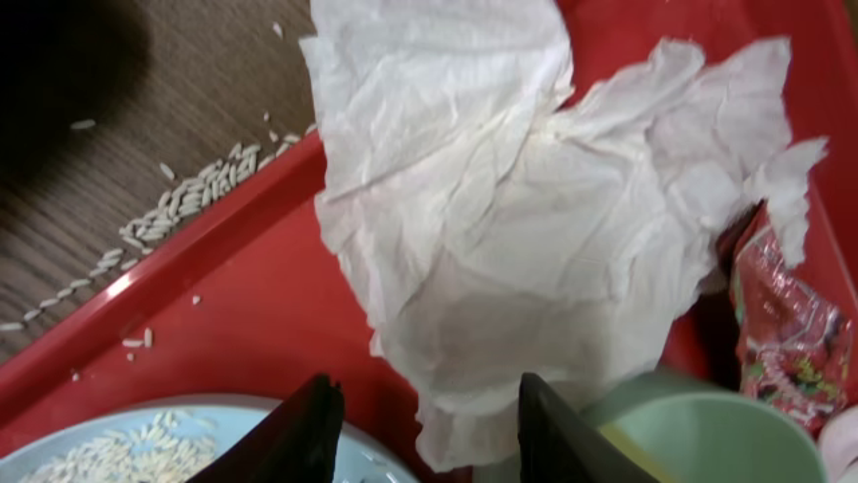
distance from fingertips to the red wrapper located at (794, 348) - 15 centimeters.
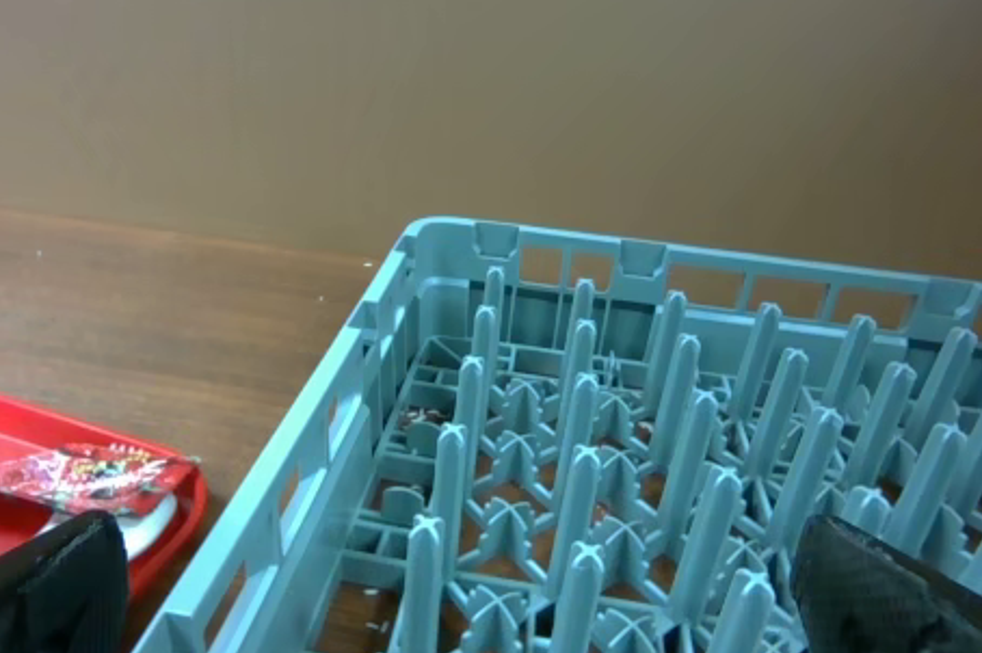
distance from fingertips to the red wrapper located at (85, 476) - 31 centimeters.
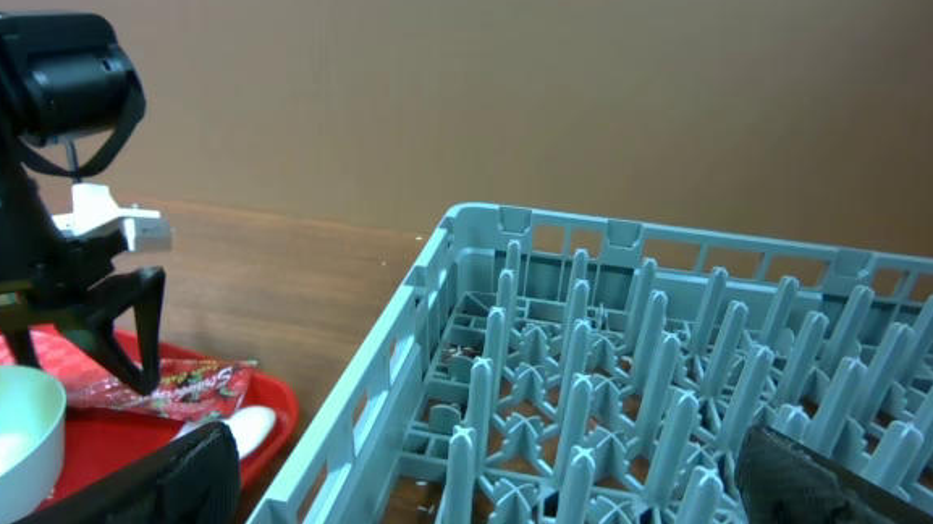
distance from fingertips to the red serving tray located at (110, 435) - 34 centimeters.
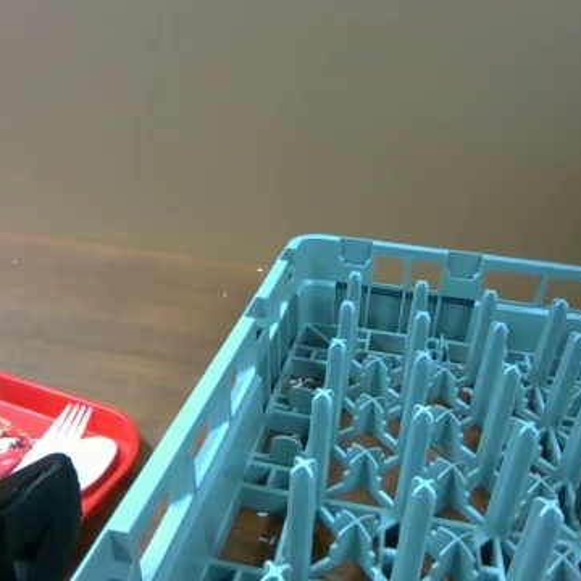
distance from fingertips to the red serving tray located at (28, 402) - 36 centimeters.
